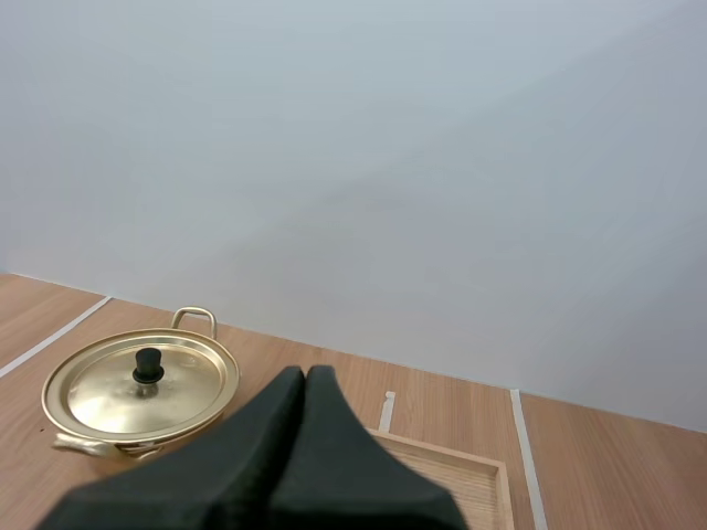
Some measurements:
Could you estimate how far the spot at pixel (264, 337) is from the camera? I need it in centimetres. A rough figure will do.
61 cm
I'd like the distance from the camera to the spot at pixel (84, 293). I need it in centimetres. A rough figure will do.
65 cm
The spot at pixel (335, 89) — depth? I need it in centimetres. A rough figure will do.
46 cm
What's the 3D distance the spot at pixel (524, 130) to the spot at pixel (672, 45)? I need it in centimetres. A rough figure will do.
14 cm
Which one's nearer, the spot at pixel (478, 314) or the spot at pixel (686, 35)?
The spot at pixel (686, 35)
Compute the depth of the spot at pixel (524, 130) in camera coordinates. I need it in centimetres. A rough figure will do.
44 cm
